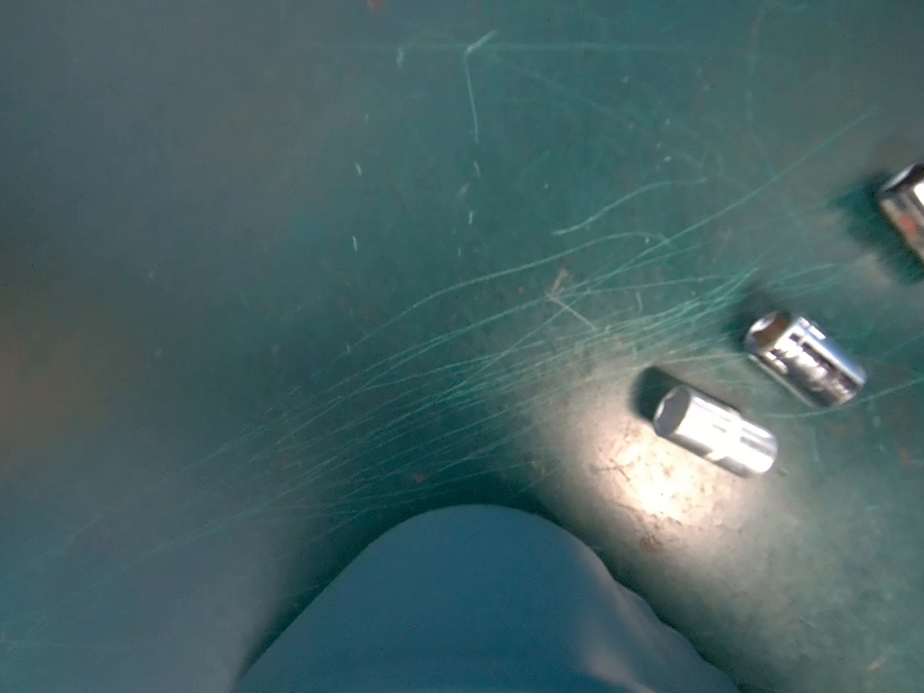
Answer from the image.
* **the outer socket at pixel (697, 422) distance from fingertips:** 2.5 inches.
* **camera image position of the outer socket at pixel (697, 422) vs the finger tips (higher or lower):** Higher.
